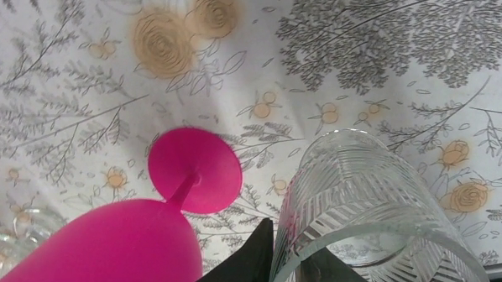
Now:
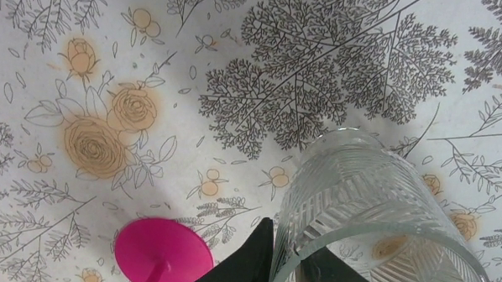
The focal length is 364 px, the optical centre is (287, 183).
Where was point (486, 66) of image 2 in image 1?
out of view
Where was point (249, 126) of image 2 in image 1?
[318, 58]
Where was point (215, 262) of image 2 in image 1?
[243, 185]
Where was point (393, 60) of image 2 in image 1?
[463, 26]
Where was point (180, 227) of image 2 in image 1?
[220, 143]
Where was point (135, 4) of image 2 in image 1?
out of view
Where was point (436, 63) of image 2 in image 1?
[499, 38]
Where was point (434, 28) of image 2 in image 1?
out of view
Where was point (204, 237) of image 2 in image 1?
[241, 158]
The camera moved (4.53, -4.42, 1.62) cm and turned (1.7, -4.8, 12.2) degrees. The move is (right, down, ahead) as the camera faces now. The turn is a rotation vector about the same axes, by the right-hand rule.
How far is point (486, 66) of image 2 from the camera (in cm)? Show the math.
Same point in image 1: out of view, so can't triangulate
Depth ≈ 19.4 cm
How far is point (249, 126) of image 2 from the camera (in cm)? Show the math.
Same point in image 1: (318, 58)
Lens distortion: small
Without the rotation = (318, 58) rotated by (-1.7, 4.8, -12.2) degrees = (322, 62)
Parallax in x = 322 - 249 = 73 px
Pixels from centre = 322 - 287 = 35 px
Depth = (focal length · move right - pixels from centre · move ahead) / parallax = (364 · 4.53 - 35 · 1.62) / 73 = (1648.92 - 56.7) / 73 = 1592.22 / 73 = 21.8 cm
